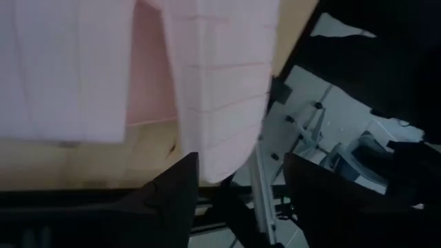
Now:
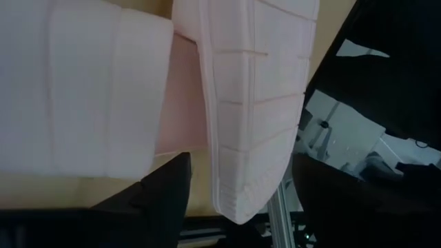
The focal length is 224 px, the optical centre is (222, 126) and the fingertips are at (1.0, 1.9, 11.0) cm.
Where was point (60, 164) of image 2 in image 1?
[40, 128]
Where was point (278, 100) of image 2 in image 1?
[242, 69]
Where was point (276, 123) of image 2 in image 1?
[243, 90]
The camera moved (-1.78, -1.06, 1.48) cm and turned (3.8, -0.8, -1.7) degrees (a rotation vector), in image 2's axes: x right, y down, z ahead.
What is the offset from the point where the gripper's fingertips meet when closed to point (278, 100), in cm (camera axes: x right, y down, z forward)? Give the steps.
Match in image 1: (242, 69)
Lens distortion: small
Corrected for the turn = (242, 69) rotated by (-3.8, 0.8, 1.7) degrees = (246, 85)
Parallax in x = 246 − 278 = -32 px
Pixels from centre = 246 − 222 = 24 px
Depth = (focal length × move right − pixels from centre × move ahead) ÷ parallax = (224 × (-1.78) − 24 × 1.48) ÷ (-32) = (-398.72 − 35.52) ÷ (-32) = -434.24 ÷ (-32) = 13.6 cm
Right of the camera = (x − centre x) × depth ÷ focal length = (278 − 222) × 13.6 ÷ 224 = 3.4 cm
Down from the camera = (y − centre y) × depth ÷ focal length = (100 − 126) × 13.6 ÷ 224 = -1.6 cm
Offset = (right, down, depth) − fingertips = (3.4, -1.6, 13.6) − (1.0, 1.9, 11.0) = (2.4, -3.5, 2.6) cm
If I closed now, would that point be between the fingertips? no
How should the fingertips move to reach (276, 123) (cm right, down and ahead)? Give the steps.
Match in image 1: (243, 90)
Lens distortion: small
Corrected for the turn = (243, 90) rotated by (-3.8, 0.8, 1.7) degrees = (247, 106)
Parallax in x = 247 − 276 = -29 px
Pixels from centre = 247 − 222 = 25 px
Depth = (focal length × move right − pixels from centre × move ahead) ÷ parallax = (224 × (-1.78) − 25 × 1.48) ÷ (-29) = (-398.72 − 37) ÷ (-29) = -435.72 ÷ (-29) = 15.0 cm
Right of the camera = (x − centre x) × depth ÷ focal length = (276 − 222) × 15.0 ÷ 224 = 3.6 cm
Down from the camera = (y − centre y) × depth ÷ focal length = (123 − 126) × 15.0 ÷ 224 = -0.2 cm
Offset = (right, down, depth) − fingertips = (3.6, -0.2, 15.0) − (1.0, 1.9, 11.0) = (2.6, -2.1, 4.0) cm
If I closed now, would that point be between the fingertips? no
